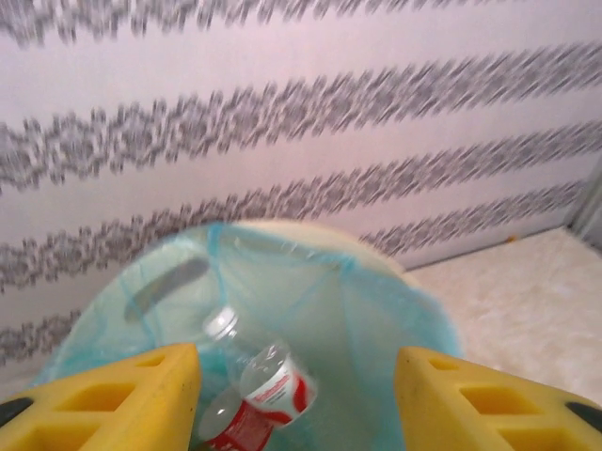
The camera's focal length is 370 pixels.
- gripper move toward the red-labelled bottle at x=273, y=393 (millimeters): 22 left, 211 down, 167 forward
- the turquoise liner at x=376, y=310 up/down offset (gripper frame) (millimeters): 117 down
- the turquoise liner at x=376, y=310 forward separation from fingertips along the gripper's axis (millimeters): 169
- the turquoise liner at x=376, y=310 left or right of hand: right
